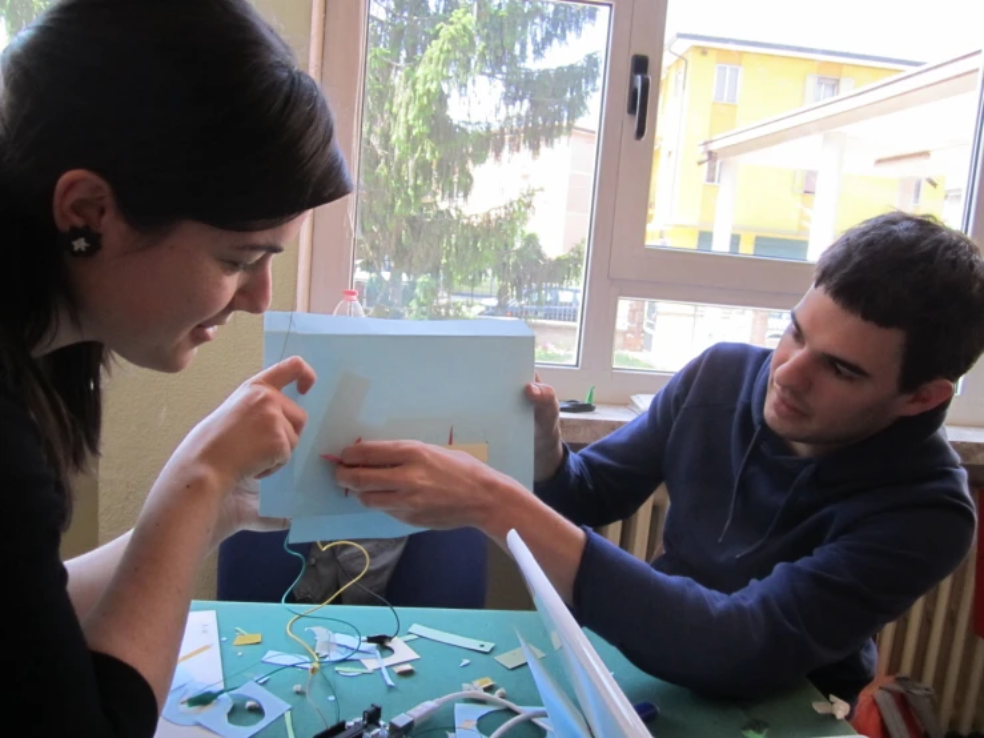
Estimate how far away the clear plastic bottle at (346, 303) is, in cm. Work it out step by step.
Edge pixels: (332, 313), (364, 313)
True span ≈ 7.0 cm
Span in the image = 364 - 332 = 32 px
Focal length ≈ 740 px
Distance from the camera = focal length × true span / span in the image = 740 × 7.0 / 32 = 161.9 cm
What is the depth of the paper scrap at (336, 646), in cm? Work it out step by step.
Edge pixels: (306, 630), (374, 650)
True span ≈ 9.0 cm
Span in the image = √((374 - 306)² + (650 - 630)²) = 71 px
Distance from the camera = focal length × true span / span in the image = 740 × 9.0 / 71 = 93.8 cm
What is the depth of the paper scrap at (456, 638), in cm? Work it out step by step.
Edge pixels: (408, 628), (492, 649)
True span ≈ 11.5 cm
Span in the image = √((492 - 408)² + (649 - 628)²) = 87 px
Distance from the camera = focal length × true span / span in the image = 740 × 11.5 / 87 = 97.8 cm
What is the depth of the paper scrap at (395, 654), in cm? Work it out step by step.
Edge pixels: (360, 662), (413, 649)
True span ≈ 6.8 cm
Span in the image = √((413 - 360)² + (662 - 649)²) = 55 px
Distance from the camera = focal length × true span / span in the image = 740 × 6.8 / 55 = 91.5 cm
